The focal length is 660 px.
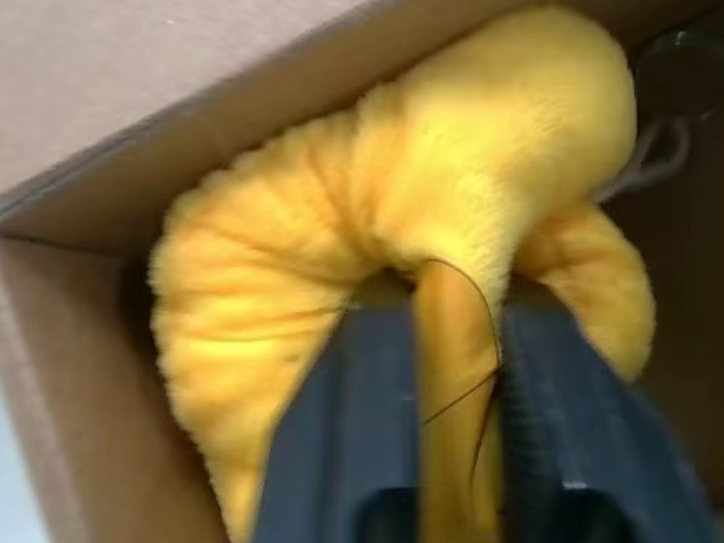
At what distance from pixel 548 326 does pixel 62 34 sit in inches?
2.97

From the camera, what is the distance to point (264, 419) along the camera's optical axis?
0.307ft

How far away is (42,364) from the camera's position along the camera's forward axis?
8.3 cm

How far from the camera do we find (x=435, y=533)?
7.9cm

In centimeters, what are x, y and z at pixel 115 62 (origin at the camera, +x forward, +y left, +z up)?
(8.6, 3.2, 2.7)

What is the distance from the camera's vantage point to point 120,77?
0.280ft

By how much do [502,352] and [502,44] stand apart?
41 millimetres

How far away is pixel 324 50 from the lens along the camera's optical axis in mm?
82

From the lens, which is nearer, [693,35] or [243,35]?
[243,35]

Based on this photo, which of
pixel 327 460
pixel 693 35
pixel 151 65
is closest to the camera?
pixel 327 460

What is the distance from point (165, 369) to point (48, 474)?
2.5cm

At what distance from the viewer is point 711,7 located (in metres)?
0.116

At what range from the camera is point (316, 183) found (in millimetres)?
93

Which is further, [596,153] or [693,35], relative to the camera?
[693,35]

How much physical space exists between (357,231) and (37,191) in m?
0.042

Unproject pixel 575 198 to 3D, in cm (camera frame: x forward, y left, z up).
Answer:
(9.2, -3.0, 1.0)

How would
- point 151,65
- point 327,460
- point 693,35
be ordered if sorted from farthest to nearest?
point 693,35
point 151,65
point 327,460

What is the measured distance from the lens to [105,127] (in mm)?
85

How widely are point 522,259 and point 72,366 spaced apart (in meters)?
0.064

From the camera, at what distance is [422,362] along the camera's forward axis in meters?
0.082

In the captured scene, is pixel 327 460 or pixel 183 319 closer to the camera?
pixel 327 460

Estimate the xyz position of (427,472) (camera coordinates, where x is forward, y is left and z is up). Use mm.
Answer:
(80, -8, -24)
